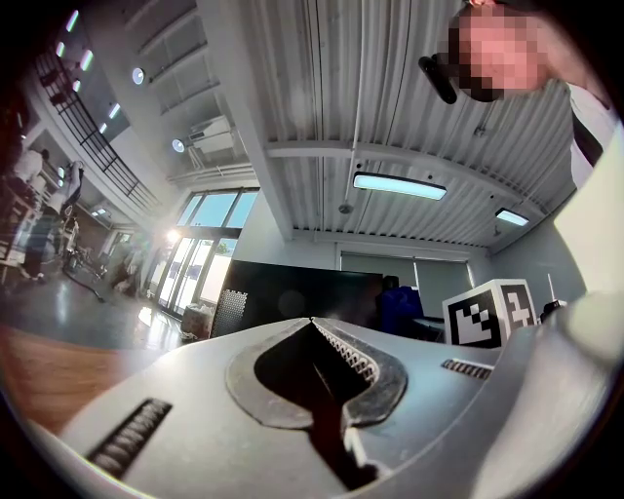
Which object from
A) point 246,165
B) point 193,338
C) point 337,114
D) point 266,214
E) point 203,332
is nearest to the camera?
point 337,114

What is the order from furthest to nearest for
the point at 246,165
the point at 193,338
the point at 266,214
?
the point at 246,165, the point at 266,214, the point at 193,338

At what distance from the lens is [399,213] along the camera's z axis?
2.425 m

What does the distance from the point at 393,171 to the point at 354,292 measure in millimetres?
2088

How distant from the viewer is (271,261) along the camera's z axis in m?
3.079

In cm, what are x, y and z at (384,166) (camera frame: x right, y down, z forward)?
(97.0, -106.6, 168.3)

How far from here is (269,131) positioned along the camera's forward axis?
1449mm

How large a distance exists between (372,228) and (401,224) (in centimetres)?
57.9

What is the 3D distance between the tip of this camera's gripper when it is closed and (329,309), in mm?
172

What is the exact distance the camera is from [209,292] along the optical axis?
125.96 inches

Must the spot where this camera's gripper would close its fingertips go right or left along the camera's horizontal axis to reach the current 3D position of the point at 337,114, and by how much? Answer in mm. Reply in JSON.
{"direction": "right", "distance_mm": 275}

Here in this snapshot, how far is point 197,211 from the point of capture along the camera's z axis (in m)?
4.640

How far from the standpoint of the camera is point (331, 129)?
137.8 centimetres

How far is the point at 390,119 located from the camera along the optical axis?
45.25 inches

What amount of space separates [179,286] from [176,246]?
1.517 m

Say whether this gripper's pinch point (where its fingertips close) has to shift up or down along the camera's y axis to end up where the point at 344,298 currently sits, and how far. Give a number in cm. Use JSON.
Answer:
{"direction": "down", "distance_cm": 4.7}

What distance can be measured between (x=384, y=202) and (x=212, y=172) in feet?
18.656

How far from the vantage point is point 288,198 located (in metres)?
2.475

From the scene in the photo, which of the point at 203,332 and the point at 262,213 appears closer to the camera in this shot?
the point at 203,332

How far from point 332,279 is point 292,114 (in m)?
1.806

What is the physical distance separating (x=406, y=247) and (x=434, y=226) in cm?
75.5

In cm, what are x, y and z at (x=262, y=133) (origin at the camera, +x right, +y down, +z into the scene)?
(-53.8, -128.3, 137.3)

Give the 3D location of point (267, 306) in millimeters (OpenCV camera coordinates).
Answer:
(-86, 119, 277)

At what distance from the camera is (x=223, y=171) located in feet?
14.530

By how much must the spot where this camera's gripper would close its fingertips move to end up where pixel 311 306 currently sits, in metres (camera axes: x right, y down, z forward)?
(-0.007, 0.061, 0.162)

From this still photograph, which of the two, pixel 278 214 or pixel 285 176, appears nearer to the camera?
pixel 285 176
